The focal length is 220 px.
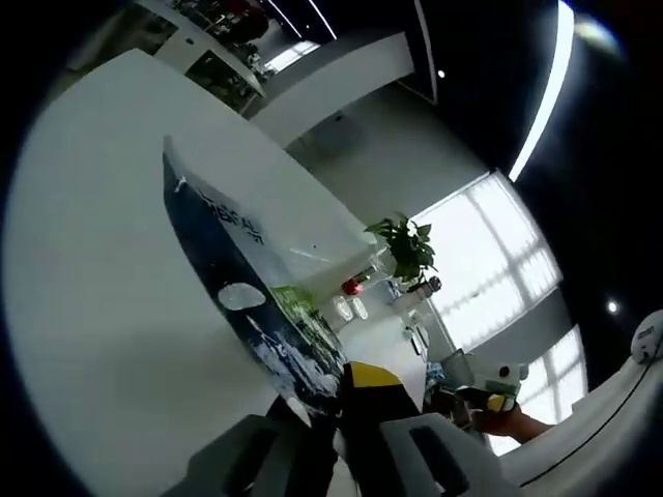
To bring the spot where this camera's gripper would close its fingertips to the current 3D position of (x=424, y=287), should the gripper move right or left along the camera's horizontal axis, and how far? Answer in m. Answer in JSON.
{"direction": "right", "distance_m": 0.397}

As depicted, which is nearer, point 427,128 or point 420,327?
point 420,327

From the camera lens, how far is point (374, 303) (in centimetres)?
76.7

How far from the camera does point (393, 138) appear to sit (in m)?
2.645

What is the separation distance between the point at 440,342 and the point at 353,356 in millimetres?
2167

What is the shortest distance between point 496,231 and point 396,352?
2.324m

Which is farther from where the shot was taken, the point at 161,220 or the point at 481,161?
the point at 481,161

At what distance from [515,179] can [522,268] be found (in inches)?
41.34

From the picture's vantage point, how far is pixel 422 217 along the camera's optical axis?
248.0 centimetres

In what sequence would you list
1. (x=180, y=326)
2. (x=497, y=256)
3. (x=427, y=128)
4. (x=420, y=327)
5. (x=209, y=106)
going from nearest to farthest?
(x=180, y=326) < (x=209, y=106) < (x=420, y=327) < (x=497, y=256) < (x=427, y=128)

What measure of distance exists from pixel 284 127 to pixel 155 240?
2.645 meters

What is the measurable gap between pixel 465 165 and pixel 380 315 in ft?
8.463

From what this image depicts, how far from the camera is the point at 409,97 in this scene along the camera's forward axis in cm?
262.6

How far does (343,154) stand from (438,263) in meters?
1.963

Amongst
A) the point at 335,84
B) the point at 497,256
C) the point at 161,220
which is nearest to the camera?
the point at 161,220

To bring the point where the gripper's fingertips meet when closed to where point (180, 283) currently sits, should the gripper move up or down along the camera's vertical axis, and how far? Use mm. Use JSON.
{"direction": "up", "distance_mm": 29}

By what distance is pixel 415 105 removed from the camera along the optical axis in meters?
2.583

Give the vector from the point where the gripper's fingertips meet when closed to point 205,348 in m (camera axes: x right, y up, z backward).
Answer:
(-0.125, -0.031, -0.041)

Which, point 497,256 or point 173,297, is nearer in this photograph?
point 173,297

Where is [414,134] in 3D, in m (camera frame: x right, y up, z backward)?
(1.029, 1.787, -2.550)

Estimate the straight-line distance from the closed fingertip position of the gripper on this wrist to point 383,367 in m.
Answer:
0.464

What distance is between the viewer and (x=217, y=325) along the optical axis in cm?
19.2

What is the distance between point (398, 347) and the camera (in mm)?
734

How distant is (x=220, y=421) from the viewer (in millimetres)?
129

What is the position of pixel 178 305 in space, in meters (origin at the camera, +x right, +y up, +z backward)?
(-0.153, -0.041, -0.161)

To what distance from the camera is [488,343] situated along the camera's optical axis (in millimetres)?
2001

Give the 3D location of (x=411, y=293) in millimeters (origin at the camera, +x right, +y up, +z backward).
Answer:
(334, -148, -991)
